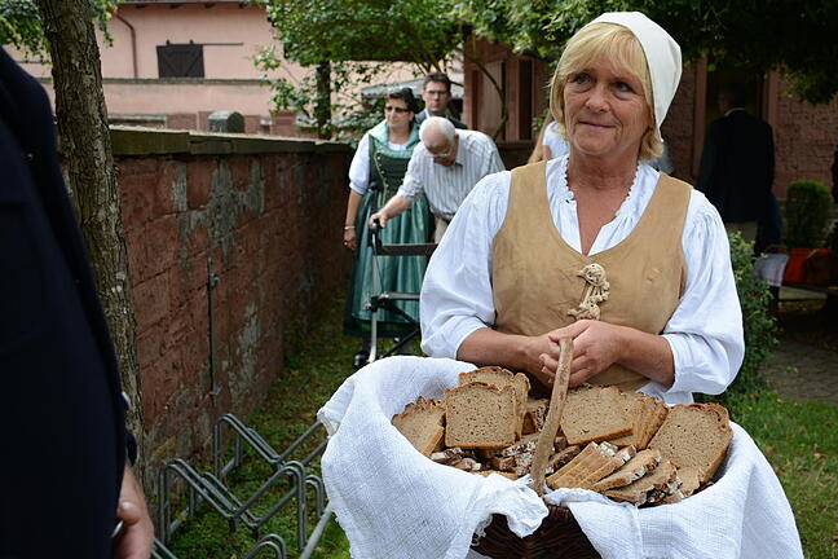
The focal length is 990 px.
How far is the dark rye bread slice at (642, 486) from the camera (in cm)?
164.6
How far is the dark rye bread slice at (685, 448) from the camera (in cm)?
183.6
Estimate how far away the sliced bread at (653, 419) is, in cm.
192.5
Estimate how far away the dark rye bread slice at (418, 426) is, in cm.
189.0
